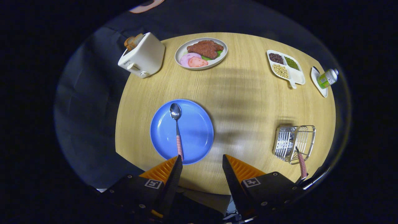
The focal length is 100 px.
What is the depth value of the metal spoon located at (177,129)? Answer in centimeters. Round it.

It's about 31 cm away.

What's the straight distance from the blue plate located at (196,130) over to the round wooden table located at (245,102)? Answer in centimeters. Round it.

Somewhere around 17 cm.

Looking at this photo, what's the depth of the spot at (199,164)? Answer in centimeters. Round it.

Around 28 cm.

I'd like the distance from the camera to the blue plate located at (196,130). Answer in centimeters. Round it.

Somewhere near 29 cm.

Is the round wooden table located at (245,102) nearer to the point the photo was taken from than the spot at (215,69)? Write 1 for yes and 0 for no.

1

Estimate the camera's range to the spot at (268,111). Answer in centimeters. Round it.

Its depth is about 25 cm.

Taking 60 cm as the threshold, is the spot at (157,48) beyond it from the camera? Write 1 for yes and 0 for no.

0

